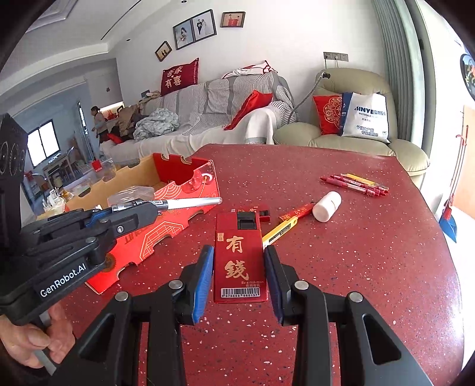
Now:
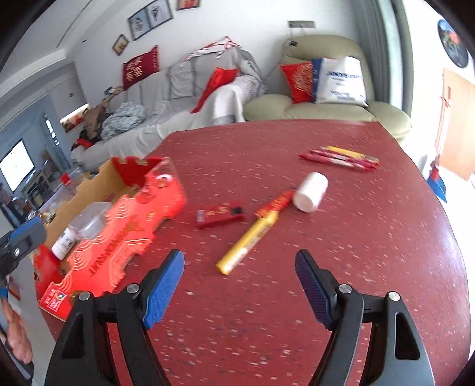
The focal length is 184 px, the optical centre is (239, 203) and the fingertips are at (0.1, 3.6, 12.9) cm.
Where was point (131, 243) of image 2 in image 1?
[168, 225]
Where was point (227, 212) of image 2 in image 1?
[256, 213]
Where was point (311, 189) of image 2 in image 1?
[328, 203]
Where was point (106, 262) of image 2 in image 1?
[141, 235]
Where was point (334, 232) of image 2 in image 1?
[343, 240]
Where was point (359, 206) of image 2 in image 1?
[367, 223]
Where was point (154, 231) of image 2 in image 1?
[189, 219]
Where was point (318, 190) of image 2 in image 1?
[334, 205]
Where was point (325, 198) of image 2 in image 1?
[338, 213]
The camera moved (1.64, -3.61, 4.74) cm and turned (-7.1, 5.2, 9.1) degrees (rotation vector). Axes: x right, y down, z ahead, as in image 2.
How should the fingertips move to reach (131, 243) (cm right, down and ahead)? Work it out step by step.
Same point in image 1: (168, 225)
Lens distortion: too large to triangulate
Estimated depth ~ 22.2 cm
Right of the camera ~ -15.1 cm
Down from the camera ~ 5.7 cm
Offset = (right, down, depth) - fingertips = (-15.1, 5.7, 22.2) - (0.1, 3.6, 12.9) = (-15.2, 2.1, 9.3) cm
If I closed now, would that point be between the fingertips? no
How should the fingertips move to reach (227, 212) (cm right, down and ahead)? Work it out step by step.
Same point in image 1: (256, 213)
Lens distortion: small
With the camera's turn undone = (256, 213) rotated by (7.1, -5.2, -9.1) degrees = (239, 189)
Parallax in y = 189 - 212 = -23 px
Pixels from centre = 189 - 203 = -14 px
Depth = (focal length * move down - pixels from centre * move ahead) / parallax = (184 * (-3.61) - (-14) * 4.74) / (-23) = (-664.24 - (-66.36)) / (-23) = -597.88 / (-23) = 26.0 cm
Right of the camera = (x - centre x) * depth / focal length = (227 - 239) * 26.0 / 184 = -1.7 cm
Down from the camera = (y - centre y) * depth / focal length = (212 - 203) * 26.0 / 184 = 1.3 cm
Offset = (right, down, depth) - fingertips = (-1.7, 1.3, 26.0) - (0.1, 3.6, 12.9) = (-1.8, -2.3, 13.1) cm
If I closed now, would that point be between the fingertips? no
